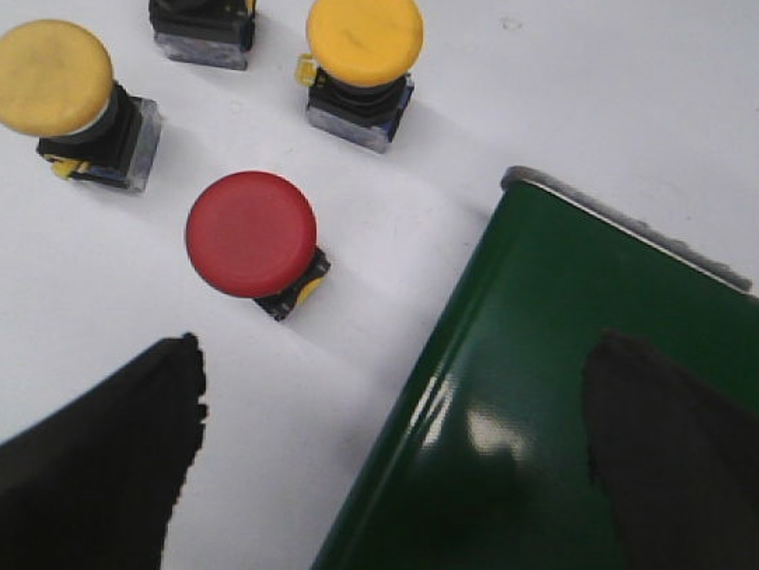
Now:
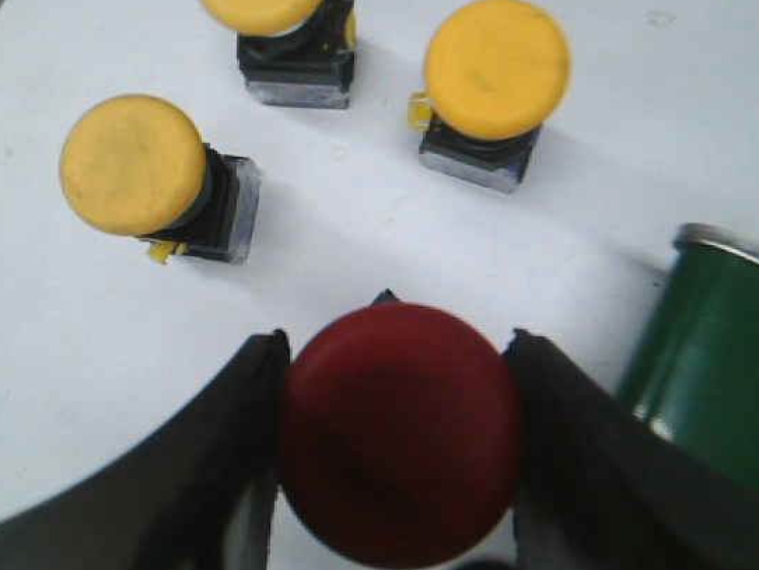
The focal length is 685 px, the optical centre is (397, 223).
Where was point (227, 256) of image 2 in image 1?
[125, 183]
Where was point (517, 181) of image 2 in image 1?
[388, 139]
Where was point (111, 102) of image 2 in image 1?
[33, 23]
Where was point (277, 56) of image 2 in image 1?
[185, 10]
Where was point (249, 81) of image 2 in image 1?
[158, 33]
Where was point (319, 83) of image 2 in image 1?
[221, 40]
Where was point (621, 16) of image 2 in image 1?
[483, 17]
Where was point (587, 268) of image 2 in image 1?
[441, 219]
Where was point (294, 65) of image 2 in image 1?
[200, 20]
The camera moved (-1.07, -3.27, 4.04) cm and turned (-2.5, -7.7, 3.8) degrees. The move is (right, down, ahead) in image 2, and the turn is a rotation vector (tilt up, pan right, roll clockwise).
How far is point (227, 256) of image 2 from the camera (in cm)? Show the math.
In image 1: (125, 183)
Lens distortion: small
Corrected for the turn = (125, 183) rotated by (2.5, 7.7, -3.8) degrees = (223, 170)
Parallax in y = 170 - 256 = -86 px
Pixels from centre = 170 - 223 = -53 px
Depth = (focal length * move down - pixels from centre * move ahead) / parallax = (685 * (-3.27) - (-53) * 4.04) / (-86) = (-2239.95 - (-214.12)) / (-86) = -2025.83 / (-86) = 23.6 cm
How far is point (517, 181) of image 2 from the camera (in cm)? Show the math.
In image 1: (388, 139)
Lens distortion: small
Corrected for the turn = (388, 139) rotated by (2.5, 7.7, -3.8) degrees = (474, 105)
Parallax in y = 105 - 181 = -76 px
Pixels from centre = 105 - 223 = -118 px
Depth = (focal length * move down - pixels from centre * move ahead) / parallax = (685 * (-3.27) - (-118) * 4.04) / (-76) = (-2239.95 - (-476.72)) / (-76) = -1763.23 / (-76) = 23.2 cm
